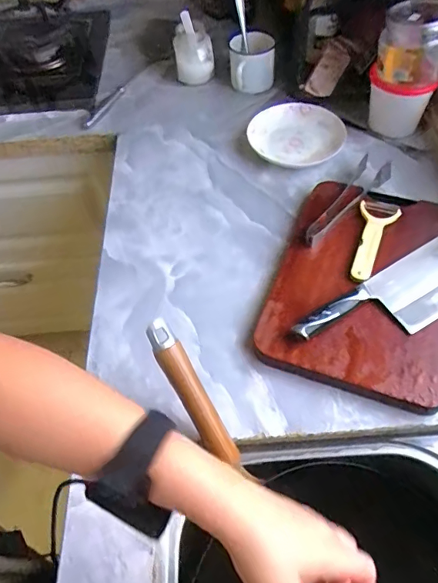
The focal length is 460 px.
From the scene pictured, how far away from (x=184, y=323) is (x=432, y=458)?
0.35 meters

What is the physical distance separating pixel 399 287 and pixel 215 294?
9.90 inches

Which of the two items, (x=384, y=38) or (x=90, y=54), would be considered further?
(x=90, y=54)

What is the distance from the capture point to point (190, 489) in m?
0.33

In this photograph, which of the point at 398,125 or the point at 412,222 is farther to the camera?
the point at 398,125

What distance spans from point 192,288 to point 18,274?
2.626ft

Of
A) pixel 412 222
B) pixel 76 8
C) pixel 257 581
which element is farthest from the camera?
pixel 76 8

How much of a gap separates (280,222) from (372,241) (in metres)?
0.15

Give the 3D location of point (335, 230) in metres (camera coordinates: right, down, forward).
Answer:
(0.172, -0.091, 0.675)

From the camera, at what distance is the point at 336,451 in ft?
1.83

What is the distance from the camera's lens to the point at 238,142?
2.890 feet

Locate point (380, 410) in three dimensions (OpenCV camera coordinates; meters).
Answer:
(0.194, 0.142, 0.548)

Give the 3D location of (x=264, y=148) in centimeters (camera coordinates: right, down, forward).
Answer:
(8.2, -25.9, 82.2)

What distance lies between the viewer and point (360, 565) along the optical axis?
34.9cm

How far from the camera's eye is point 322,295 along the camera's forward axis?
2.007 feet

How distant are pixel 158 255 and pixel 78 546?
1.287ft

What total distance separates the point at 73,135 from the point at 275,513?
2.663 feet

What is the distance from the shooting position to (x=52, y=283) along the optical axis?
1326 millimetres

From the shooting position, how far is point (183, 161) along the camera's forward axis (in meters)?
0.84

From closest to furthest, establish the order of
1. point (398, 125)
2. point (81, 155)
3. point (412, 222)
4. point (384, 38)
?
1. point (412, 222)
2. point (384, 38)
3. point (398, 125)
4. point (81, 155)

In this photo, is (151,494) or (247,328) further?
(247,328)

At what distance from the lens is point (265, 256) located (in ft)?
2.28

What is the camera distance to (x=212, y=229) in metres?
0.74
